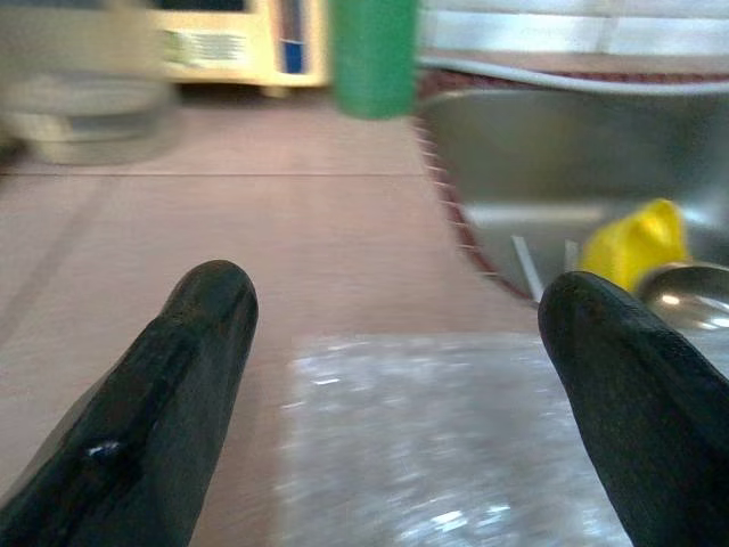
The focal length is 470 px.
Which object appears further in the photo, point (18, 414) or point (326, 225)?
point (326, 225)

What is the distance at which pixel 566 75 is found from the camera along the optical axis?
0.427m

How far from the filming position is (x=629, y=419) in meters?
0.071

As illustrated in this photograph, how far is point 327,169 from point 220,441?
0.691ft

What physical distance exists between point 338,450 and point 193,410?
0.061 meters

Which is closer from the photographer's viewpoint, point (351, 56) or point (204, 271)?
point (204, 271)

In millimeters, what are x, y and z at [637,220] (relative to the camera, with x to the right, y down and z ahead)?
(240, -50, 399)

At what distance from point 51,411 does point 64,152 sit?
173mm

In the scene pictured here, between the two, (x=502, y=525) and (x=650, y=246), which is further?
(x=650, y=246)

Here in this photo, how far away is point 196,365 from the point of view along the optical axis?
2.72 inches

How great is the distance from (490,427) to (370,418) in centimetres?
3.3

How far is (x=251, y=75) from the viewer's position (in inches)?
11.96

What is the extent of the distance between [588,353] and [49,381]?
16.6cm

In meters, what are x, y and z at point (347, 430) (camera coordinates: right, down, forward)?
(-0.004, 0.042, 0.125)

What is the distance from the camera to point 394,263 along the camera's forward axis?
207mm

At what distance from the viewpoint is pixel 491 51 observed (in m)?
0.470

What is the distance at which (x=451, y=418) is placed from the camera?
128 mm

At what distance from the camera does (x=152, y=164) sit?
0.267 m

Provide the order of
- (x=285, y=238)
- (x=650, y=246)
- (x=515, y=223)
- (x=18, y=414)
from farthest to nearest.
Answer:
(x=515, y=223) → (x=650, y=246) → (x=285, y=238) → (x=18, y=414)

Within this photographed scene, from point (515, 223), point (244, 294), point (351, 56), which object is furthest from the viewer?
point (515, 223)

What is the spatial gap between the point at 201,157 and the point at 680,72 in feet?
1.530

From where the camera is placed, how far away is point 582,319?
85mm

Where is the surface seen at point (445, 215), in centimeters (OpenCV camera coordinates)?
(4.3, -3.2, 24.0)
